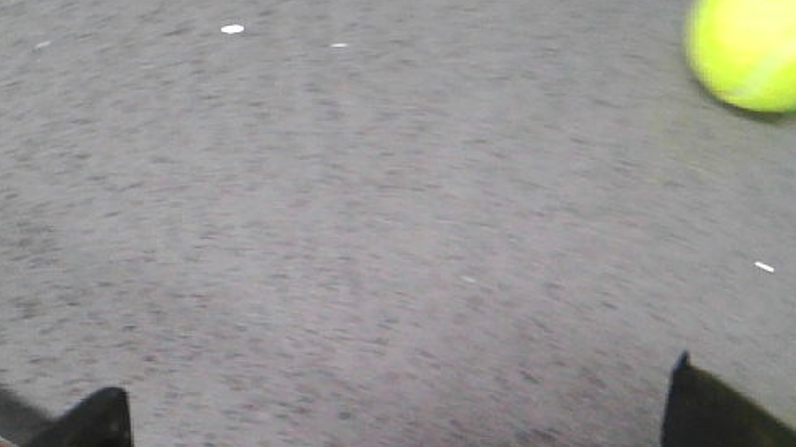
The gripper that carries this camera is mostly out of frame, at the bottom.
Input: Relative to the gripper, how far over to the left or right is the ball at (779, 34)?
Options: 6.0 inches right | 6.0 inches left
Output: 6.0 inches right
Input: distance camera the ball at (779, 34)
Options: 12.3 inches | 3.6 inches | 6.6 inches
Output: 12.3 inches
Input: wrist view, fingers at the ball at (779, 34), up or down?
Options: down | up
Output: up
